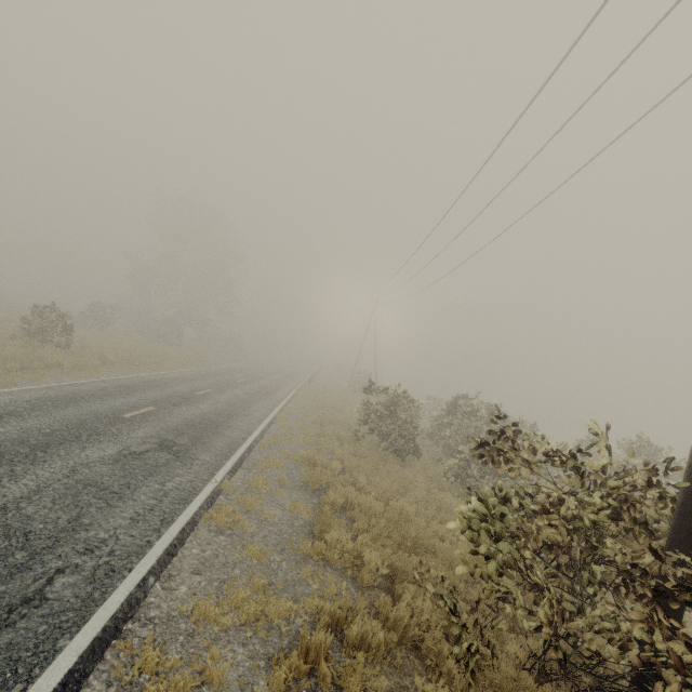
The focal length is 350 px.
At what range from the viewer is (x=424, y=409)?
32969mm

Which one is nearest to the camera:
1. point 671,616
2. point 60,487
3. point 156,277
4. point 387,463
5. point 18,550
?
point 671,616

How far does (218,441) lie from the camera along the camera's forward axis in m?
10.6

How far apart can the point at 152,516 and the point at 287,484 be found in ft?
12.5

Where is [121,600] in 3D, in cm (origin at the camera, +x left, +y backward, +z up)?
(271, -418, -308)

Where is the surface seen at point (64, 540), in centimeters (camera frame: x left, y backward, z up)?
(392, -482, -270)

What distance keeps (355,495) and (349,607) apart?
3.71 m

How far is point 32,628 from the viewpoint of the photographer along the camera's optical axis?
3.53m

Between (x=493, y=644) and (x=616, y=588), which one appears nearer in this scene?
(x=616, y=588)

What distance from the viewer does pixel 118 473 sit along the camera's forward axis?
7.02 meters

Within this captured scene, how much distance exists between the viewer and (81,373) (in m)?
15.0

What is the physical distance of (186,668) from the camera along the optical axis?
3.73 m

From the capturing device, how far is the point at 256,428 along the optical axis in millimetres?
13445

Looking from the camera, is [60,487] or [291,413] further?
[291,413]

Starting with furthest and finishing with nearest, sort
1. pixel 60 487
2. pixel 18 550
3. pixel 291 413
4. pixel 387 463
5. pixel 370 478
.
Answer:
pixel 291 413
pixel 387 463
pixel 370 478
pixel 60 487
pixel 18 550

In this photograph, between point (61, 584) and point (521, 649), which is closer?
point (61, 584)

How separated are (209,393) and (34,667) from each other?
14.6 meters

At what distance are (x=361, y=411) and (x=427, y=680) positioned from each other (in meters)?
10.3

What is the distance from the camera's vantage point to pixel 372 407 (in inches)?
588

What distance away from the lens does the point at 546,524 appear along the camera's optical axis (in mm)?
4371

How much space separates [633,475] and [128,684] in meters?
6.35

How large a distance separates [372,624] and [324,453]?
841 cm

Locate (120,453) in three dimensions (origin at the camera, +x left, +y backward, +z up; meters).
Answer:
(5.14, -7.88, -2.45)
